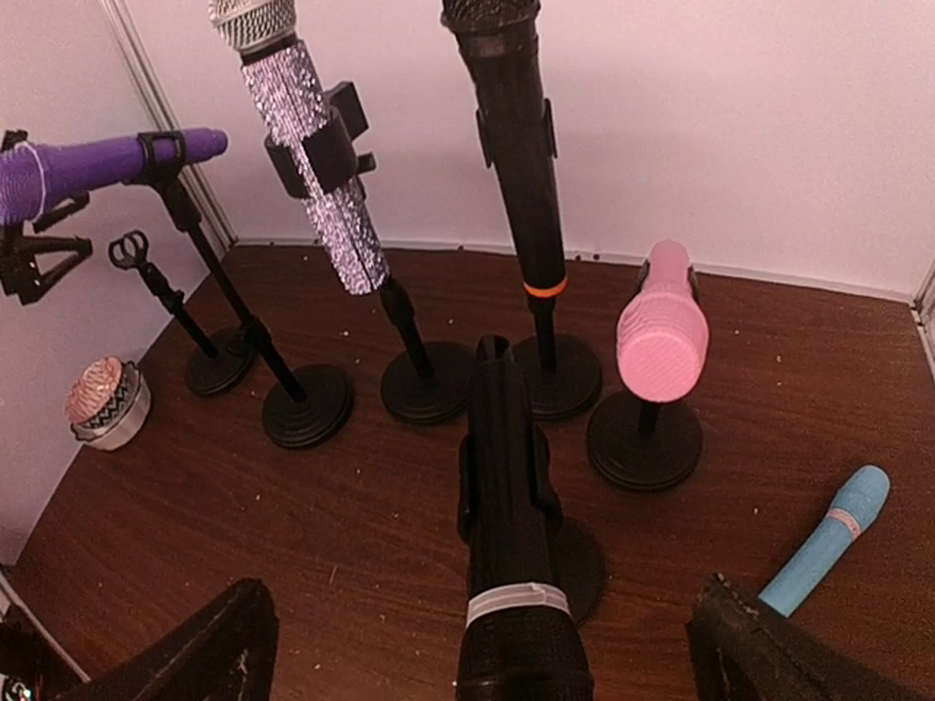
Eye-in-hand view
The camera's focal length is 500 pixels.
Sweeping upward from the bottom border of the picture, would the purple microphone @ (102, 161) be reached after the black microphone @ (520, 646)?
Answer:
yes
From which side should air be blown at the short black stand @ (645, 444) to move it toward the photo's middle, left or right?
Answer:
right
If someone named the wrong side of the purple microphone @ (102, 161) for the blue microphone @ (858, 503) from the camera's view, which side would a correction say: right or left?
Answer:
right
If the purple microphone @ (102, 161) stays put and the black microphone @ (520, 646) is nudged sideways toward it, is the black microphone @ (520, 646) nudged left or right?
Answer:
left
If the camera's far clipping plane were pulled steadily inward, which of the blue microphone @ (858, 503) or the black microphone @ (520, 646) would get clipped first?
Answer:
the blue microphone
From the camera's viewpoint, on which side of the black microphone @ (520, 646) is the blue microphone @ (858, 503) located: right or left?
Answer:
right
